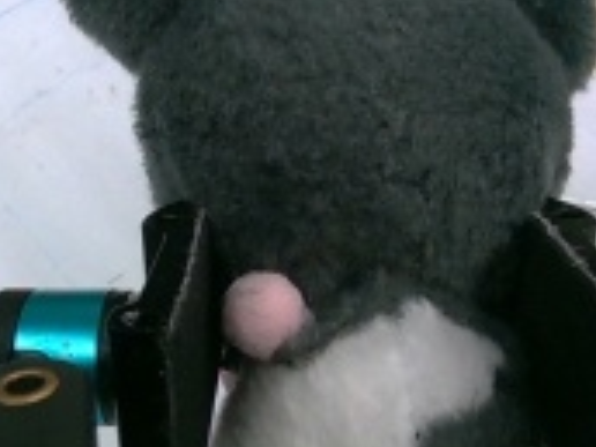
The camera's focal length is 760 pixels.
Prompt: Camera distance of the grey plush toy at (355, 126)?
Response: 74 mm

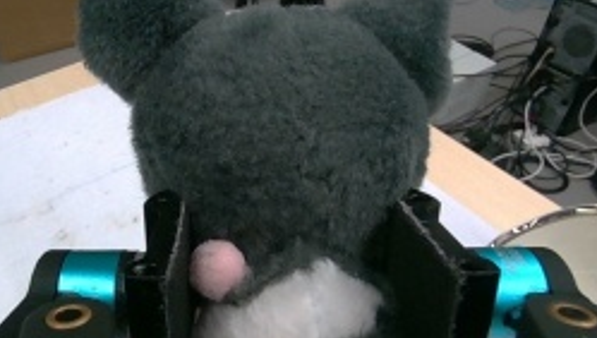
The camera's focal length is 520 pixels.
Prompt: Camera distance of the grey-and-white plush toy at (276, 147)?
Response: 75 mm

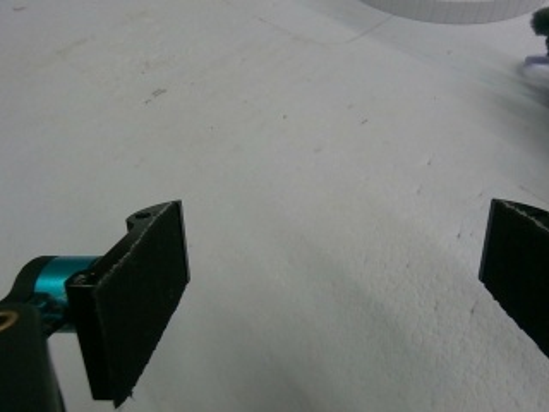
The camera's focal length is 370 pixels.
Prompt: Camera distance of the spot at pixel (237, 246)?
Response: 160 mm

